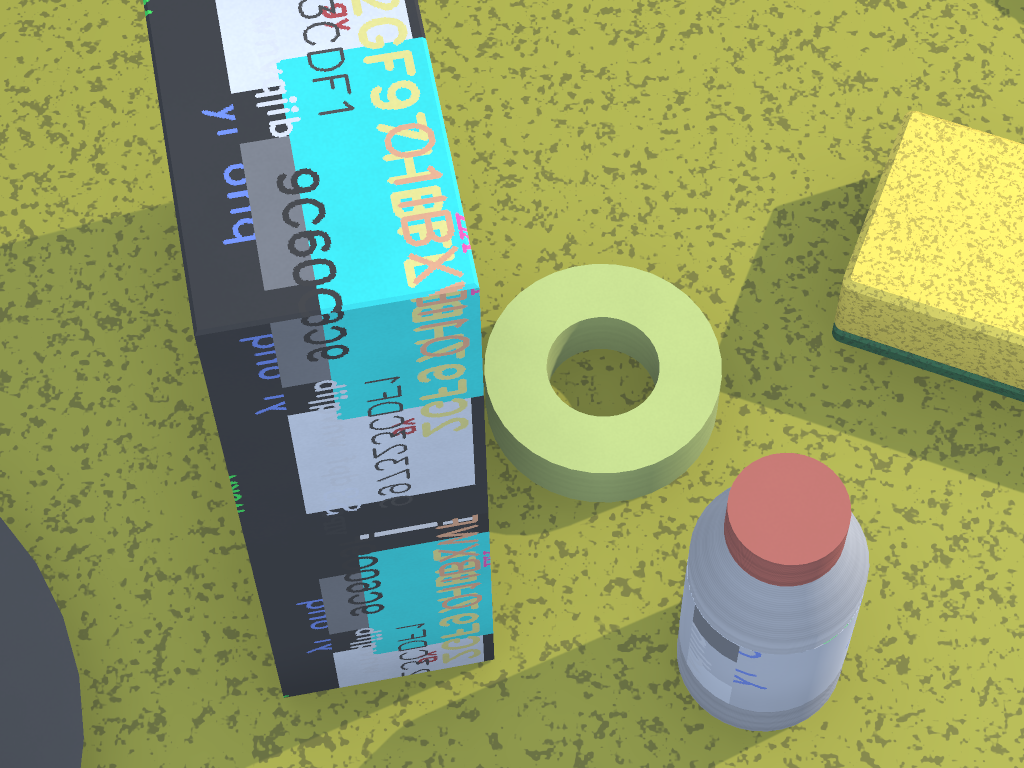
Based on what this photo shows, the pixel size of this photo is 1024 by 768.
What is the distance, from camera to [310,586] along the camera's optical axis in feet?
2.075

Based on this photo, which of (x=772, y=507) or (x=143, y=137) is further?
(x=143, y=137)

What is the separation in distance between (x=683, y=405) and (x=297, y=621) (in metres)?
0.133

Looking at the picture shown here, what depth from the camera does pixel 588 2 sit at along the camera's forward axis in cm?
80.3

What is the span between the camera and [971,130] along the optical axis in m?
0.739

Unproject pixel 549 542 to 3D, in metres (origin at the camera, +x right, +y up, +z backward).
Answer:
(0.011, -0.045, -0.716)

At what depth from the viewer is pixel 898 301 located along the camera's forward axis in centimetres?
71.4

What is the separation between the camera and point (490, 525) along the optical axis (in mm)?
719

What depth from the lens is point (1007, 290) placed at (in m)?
0.714

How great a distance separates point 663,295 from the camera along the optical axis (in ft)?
2.398

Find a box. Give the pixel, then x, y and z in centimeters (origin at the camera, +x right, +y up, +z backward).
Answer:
(334, 326), at (-3.6, 1.2, -52.1)

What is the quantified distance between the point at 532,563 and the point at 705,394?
68 millimetres

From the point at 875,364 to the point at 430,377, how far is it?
0.230 meters

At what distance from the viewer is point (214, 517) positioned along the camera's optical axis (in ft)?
2.364

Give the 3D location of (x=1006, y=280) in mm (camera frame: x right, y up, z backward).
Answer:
(139, 29, -716)

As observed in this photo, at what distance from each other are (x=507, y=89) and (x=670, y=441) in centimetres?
14.0

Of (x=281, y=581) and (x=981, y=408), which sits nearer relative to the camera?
(x=281, y=581)

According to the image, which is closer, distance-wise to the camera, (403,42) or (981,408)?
(403,42)
